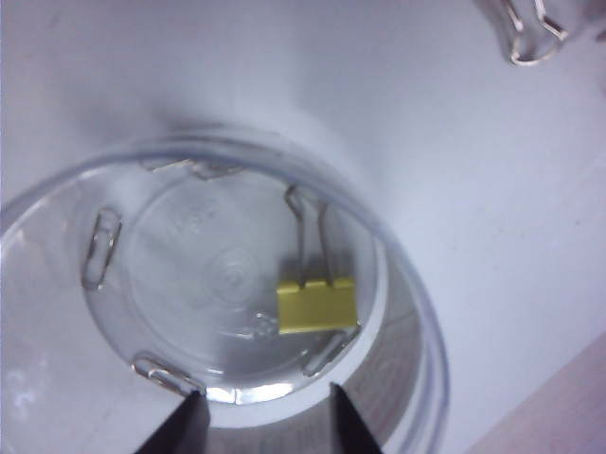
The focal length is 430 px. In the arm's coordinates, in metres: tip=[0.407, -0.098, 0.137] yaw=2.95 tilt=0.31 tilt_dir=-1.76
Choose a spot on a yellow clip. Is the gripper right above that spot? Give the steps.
Yellow clip: at (318, 306)
Spot straight below the gripper: (282, 321)
Gap right in the image ≈ 0.012 m
Gap up in the image ≈ 0.005 m
Image right, in the arm's axes = (cos(yaw), sin(yaw)) = (cos(2.95), sin(2.95)) = (-0.982, 0.190)
Image up, in the arm's axes = (-sin(yaw), cos(yaw)) = (-0.190, -0.982)
Move = gap right × image right + gap up × image up = 0.012 × (-0.982, 0.190) + 0.005 × (-0.190, -0.982) = (-0.013, -0.003) m
New position = tip + move = (0.407, -0.098) + (-0.013, -0.003) = (0.394, -0.101) m
Distance to move = √((-0.013)² + (-0.003)²) = 0.013 m
Lined up (within 0.02 m)? 0.013 < 0.02, so yes
